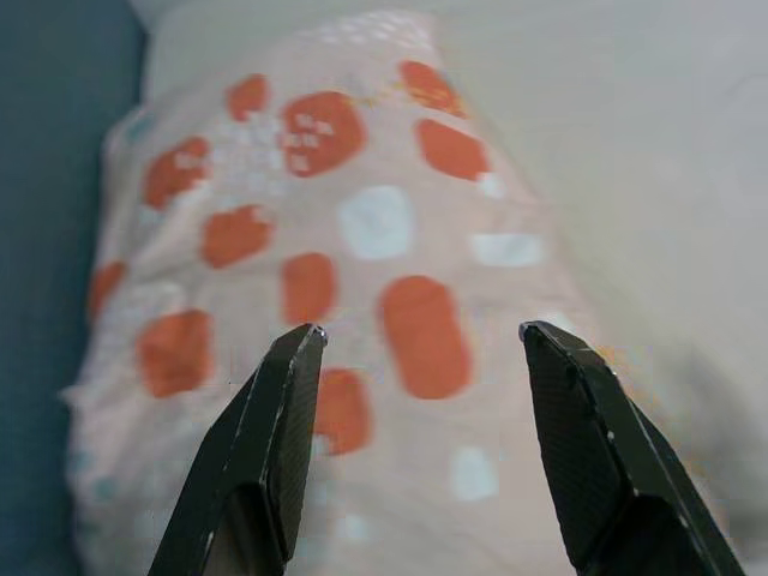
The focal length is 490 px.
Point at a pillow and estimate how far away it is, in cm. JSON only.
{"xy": [347, 264], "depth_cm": 29.2}
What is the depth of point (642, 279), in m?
0.376
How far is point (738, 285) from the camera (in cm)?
35.8
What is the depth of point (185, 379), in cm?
28.9
